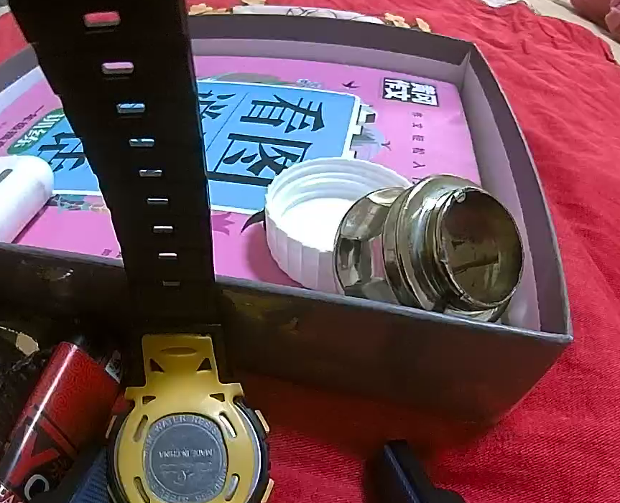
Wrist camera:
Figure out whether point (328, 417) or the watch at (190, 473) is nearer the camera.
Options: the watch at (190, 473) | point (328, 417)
the watch at (190, 473)
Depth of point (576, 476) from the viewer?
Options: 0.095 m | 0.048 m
0.095 m
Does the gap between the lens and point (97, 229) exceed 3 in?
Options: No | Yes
Yes
